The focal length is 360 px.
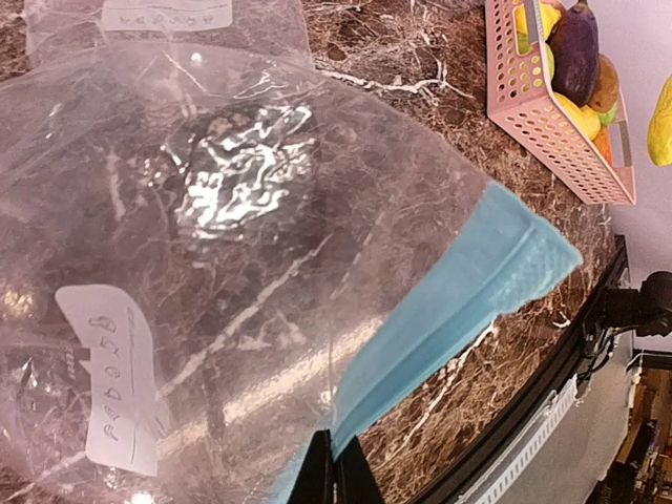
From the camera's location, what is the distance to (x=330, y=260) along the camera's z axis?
0.768ft

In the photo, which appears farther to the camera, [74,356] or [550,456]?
[550,456]

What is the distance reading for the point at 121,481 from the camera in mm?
161

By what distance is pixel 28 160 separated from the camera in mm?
146

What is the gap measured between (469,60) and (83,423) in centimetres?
44.7

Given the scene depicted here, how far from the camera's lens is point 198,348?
0.628 feet

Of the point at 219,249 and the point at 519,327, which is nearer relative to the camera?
the point at 219,249

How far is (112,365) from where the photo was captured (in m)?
0.167

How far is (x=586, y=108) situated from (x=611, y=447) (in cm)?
73.4

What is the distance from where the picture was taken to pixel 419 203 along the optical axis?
27.3cm

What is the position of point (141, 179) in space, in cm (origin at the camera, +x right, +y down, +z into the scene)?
(-10.3, -4.1, 17.9)

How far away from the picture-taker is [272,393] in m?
0.211

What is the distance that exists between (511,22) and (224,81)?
316mm

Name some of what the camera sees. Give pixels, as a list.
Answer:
- blue zipper strip [453, 315]

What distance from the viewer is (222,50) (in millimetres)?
201

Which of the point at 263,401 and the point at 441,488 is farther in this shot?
the point at 441,488

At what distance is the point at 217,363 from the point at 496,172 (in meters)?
0.303

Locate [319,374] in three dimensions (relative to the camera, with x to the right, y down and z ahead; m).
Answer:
(-0.005, 0.079, 0.227)
